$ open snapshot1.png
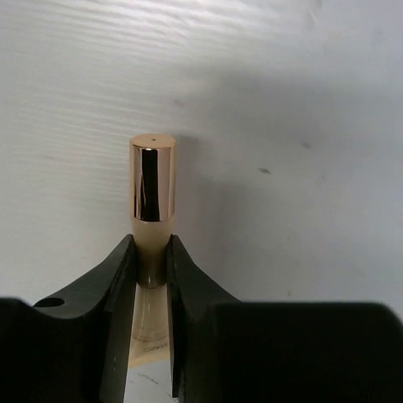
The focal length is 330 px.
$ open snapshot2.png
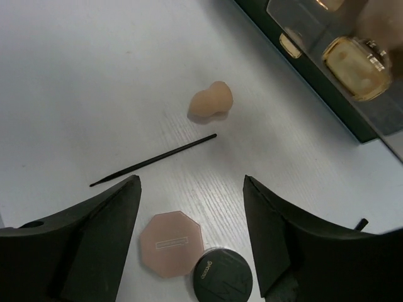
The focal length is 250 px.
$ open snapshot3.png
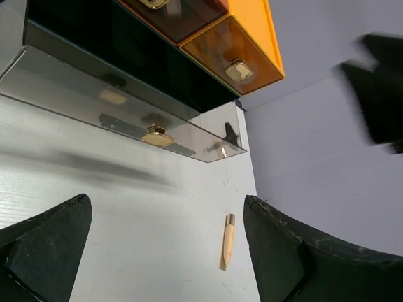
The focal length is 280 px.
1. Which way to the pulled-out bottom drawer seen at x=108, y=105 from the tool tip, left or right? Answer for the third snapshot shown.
Left
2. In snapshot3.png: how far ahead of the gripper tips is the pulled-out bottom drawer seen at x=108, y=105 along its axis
12.9 cm
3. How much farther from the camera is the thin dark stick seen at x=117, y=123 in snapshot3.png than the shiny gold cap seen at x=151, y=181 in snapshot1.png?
17.3 cm
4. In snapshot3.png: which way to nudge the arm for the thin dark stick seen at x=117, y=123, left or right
Left
